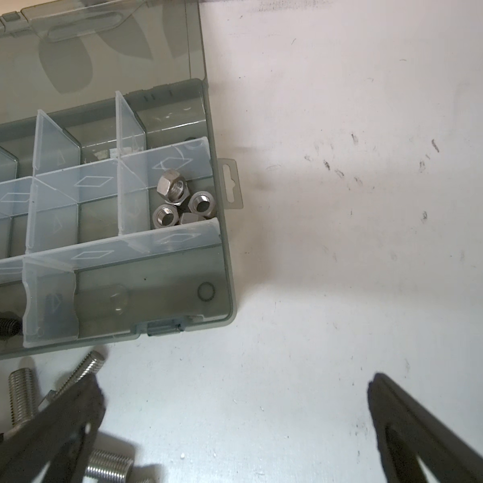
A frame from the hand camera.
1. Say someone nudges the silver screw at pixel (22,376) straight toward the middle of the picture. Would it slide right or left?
right
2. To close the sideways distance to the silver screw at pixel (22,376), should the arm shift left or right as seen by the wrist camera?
left
